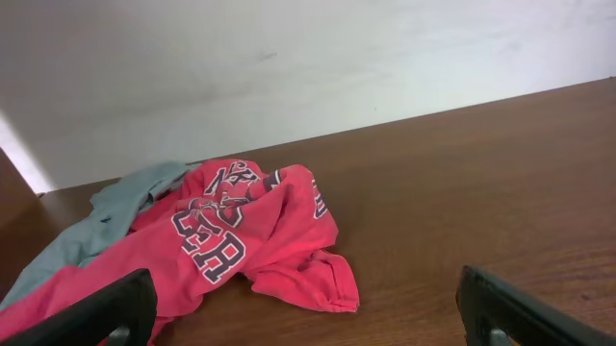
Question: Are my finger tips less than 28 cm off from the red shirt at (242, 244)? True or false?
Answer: true

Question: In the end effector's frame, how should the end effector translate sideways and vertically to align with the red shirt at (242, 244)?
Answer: 6.2 cm left; 11.6 cm down

